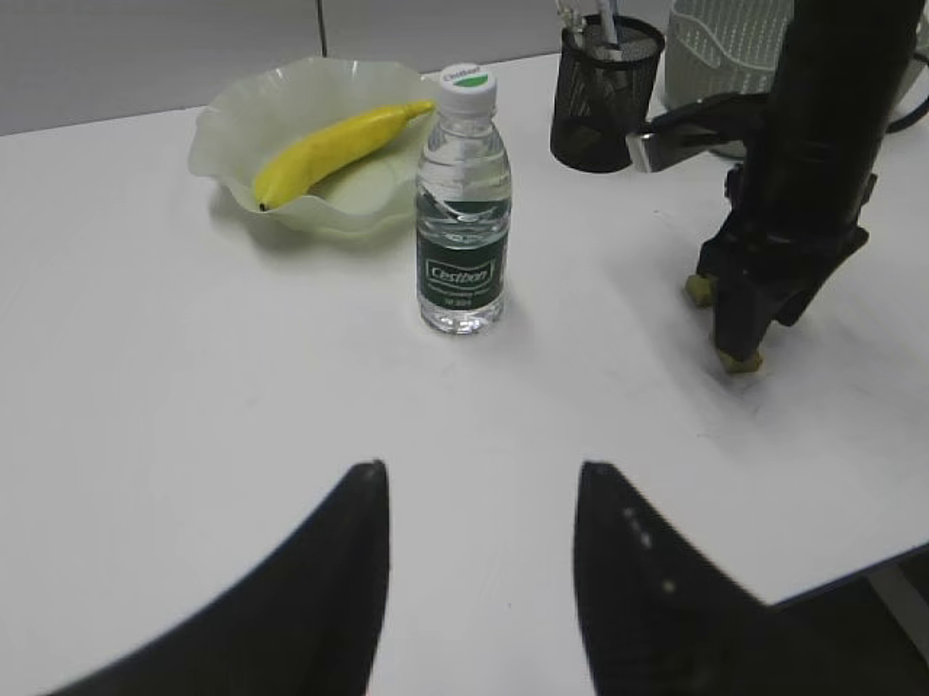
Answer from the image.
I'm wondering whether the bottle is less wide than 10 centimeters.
Yes

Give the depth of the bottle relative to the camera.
Roughly 39.1 centimeters

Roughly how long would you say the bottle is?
Roughly 16.6 centimeters

